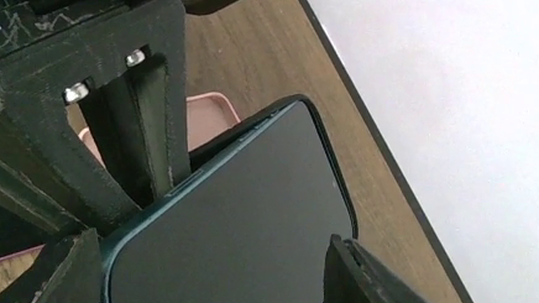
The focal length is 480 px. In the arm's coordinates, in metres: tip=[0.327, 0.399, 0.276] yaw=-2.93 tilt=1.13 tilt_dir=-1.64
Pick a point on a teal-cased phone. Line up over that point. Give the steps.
Teal-cased phone: pixel (220, 252)
Where the gripper would land: (165, 294)
Error right in the picture ~ 0.020 m
Error up in the picture ~ 0.016 m
Picture right, in the arm's axes = (cos(yaw), sin(yaw)) = (cos(-2.93), sin(-2.93)) = (-0.978, -0.210)
Picture up, in the arm's axes = (-sin(yaw), cos(yaw)) = (0.210, -0.978)
Move = error right * picture right + error up * picture up = 0.020 * (-0.978, -0.210) + 0.016 * (0.210, -0.978) = (-0.016, -0.020) m
New position = tip + move = (0.327, 0.399) + (-0.016, -0.020) = (0.311, 0.379) m
Distance to move = sqrt((-0.016)**2 + (-0.020)**2) = 0.026 m
Already lined up (within 0.02 m)? 0.026 >= 0.02, so no
